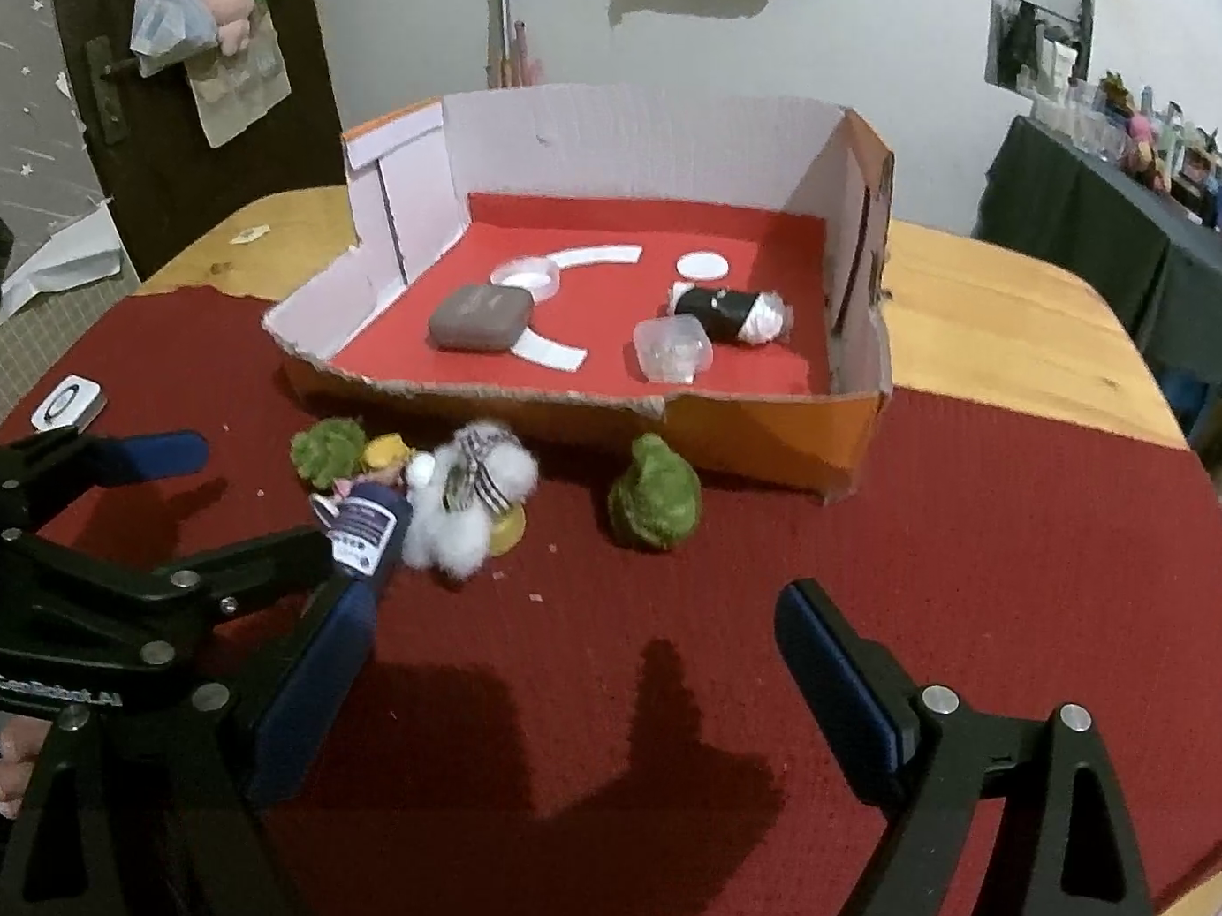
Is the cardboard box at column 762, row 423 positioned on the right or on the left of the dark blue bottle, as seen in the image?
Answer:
Right
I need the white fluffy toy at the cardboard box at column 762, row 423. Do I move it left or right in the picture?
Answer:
Right
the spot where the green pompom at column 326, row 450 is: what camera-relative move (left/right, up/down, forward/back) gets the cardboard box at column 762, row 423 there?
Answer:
Left: 16.2 cm / down: 1.0 cm / forward: 4.3 cm
